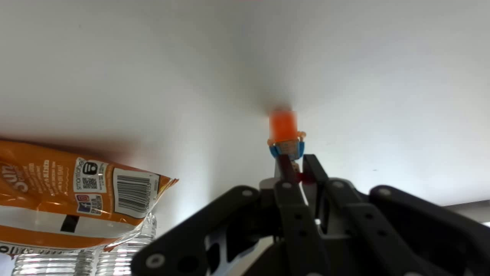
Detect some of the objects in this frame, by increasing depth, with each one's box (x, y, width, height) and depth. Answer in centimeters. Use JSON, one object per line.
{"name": "orange snack bag", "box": [270, 111, 27, 31], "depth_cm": 17.7}
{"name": "orange snack bag", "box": [0, 141, 178, 114], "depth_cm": 20.6}

